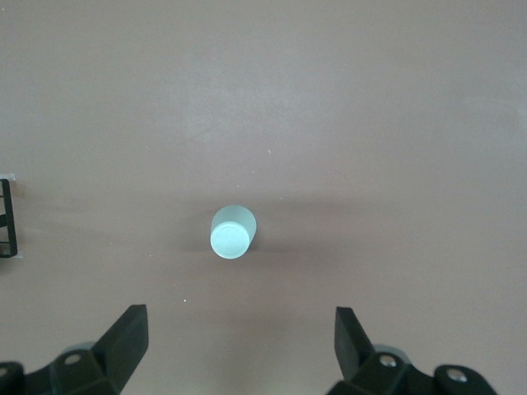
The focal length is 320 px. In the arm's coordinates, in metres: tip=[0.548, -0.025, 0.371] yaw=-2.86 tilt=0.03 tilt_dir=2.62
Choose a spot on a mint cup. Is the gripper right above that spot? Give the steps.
Mint cup: pixel (233, 230)
Where the gripper would land: (252, 204)
Gap right in the picture ~ -0.027 m
Gap up in the picture ~ -0.022 m
Picture right, in the arm's axes = (cos(yaw), sin(yaw)) = (cos(-2.86), sin(-2.86)) = (-0.961, -0.278)
Picture up, in the arm's axes = (-sin(yaw), cos(yaw)) = (0.278, -0.961)
Move = gap right * picture right + gap up * picture up = -0.027 * (-0.961, -0.278) + (-0.022) * (0.278, -0.961) = (0.020, 0.029) m
Target = tip + move = (0.548, -0.025) + (0.020, 0.029) = (0.568, 0.004) m
Length of the move = sqrt(0.020**2 + 0.029**2) = 0.035 m
Lined up (within 0.02 m)? 0.035 >= 0.02, so no
